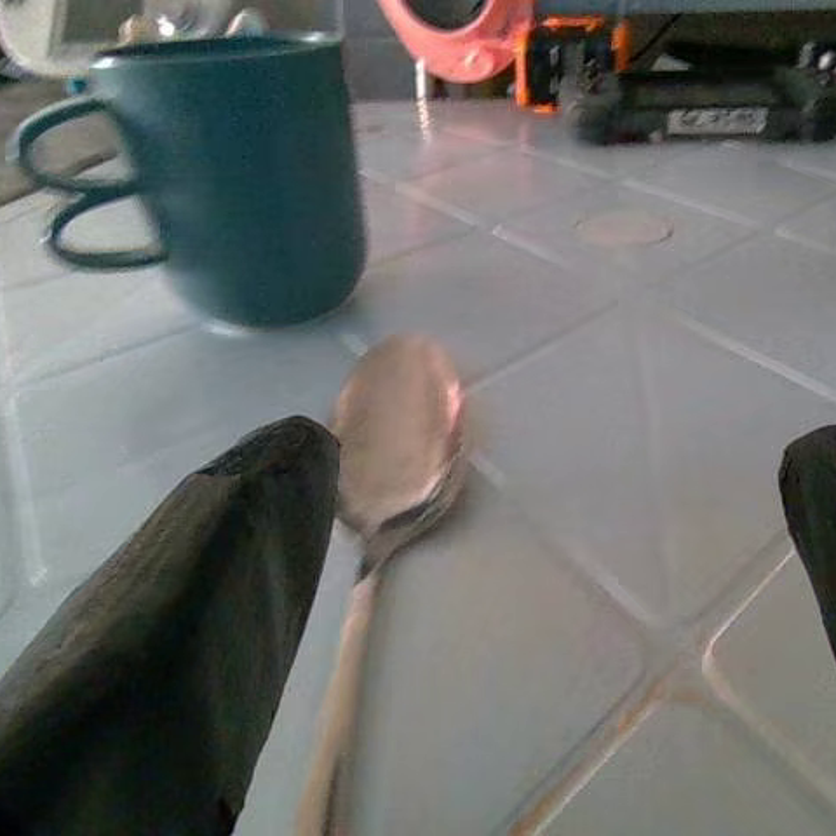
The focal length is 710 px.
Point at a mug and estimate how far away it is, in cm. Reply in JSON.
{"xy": [234, 126], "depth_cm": 21.5}
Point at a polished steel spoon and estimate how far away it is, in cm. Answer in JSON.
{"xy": [396, 422], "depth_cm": 18.4}
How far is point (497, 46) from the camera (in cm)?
59.0
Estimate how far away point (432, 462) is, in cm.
17.1
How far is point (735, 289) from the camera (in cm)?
25.5
